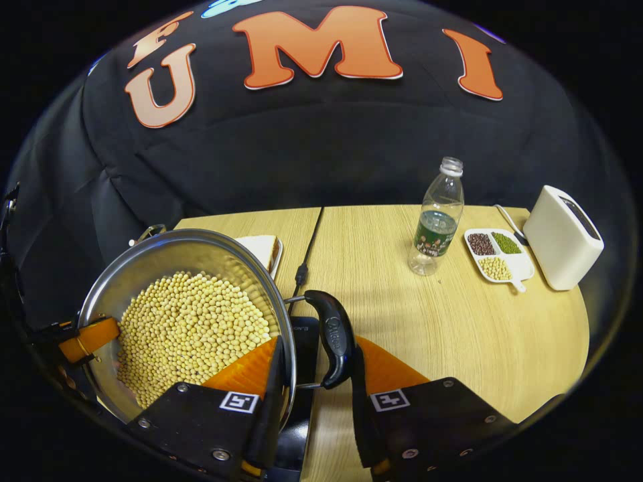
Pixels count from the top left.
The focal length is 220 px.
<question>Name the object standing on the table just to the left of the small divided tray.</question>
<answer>It is a clear plastic bottle with a green label.</answer>
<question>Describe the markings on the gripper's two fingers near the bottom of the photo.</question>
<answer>Black-and-white square fiducial markers</answer>
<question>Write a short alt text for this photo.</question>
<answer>Gripper holding a pot of soybeans over a table</answer>
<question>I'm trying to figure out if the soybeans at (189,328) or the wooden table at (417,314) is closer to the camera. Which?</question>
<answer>the soybeans</answer>
